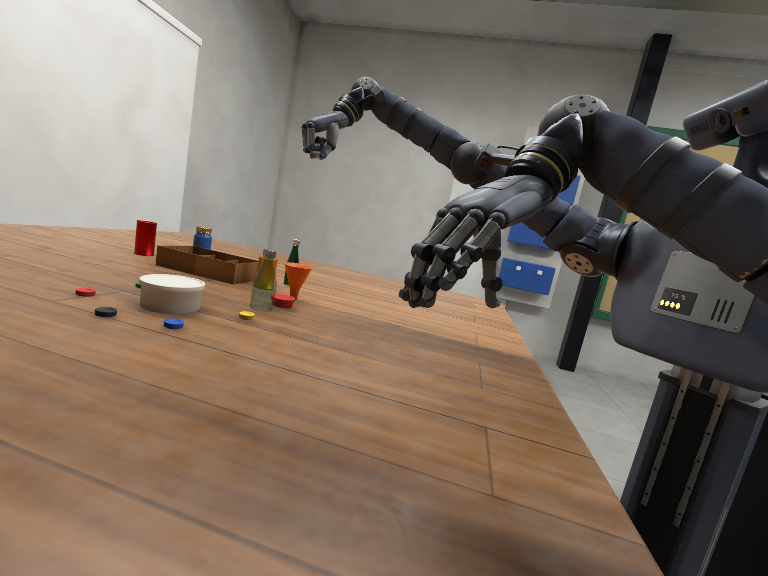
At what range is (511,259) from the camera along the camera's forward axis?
12.930 ft

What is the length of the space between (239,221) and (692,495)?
432.1 cm

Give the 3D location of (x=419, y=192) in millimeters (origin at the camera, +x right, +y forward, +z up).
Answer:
(428, 4400, 1152)

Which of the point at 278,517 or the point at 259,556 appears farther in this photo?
the point at 278,517

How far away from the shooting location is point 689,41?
3.48 meters

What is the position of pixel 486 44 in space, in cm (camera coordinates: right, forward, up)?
(114.0, 405.9, 270.9)

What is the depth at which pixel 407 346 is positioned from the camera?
30.93 inches

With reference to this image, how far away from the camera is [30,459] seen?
294 mm

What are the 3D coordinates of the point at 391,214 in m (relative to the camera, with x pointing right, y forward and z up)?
(0.093, 4.505, 0.908)

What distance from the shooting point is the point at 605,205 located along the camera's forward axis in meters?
3.70

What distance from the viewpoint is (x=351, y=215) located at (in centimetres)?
462.0

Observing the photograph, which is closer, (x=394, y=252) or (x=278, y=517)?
(x=278, y=517)

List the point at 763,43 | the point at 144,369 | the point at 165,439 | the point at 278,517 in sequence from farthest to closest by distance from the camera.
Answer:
the point at 763,43 → the point at 144,369 → the point at 165,439 → the point at 278,517

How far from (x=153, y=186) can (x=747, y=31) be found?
499.4 cm

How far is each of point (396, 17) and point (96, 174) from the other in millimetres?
3573

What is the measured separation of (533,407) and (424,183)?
4056mm

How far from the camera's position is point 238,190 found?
4.06 m

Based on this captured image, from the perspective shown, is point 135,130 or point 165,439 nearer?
point 165,439

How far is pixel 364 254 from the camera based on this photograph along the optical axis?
4638 millimetres

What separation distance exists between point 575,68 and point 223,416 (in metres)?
4.83

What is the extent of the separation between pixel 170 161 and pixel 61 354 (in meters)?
2.34

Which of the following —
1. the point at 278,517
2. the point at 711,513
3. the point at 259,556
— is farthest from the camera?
the point at 711,513

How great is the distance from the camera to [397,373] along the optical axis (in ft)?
2.05
